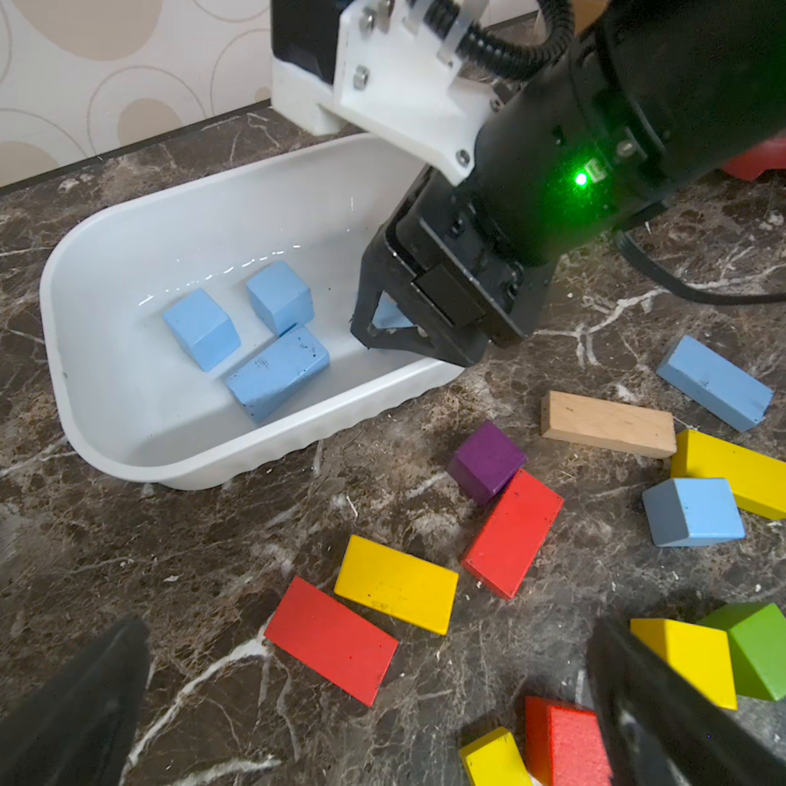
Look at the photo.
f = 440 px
Say right or left: which way should the blue brick at (711,380) move to be centred horizontally in this photo?
left
Which side of the image would the yellow block at (393,582) move toward on its way to the blue brick at (711,380), the left or the right?
right
Is the blue brick at (711,380) small enough across to fit between gripper fingers set to 7 cm? True or false?
True
From the camera's view, does the blue brick at (711,380) sit to the right or to the left of the small red block at (336,642)?
right
Should the blue brick at (711,380) go down or up in the frame in order to reach the small red block at (336,642)?
down
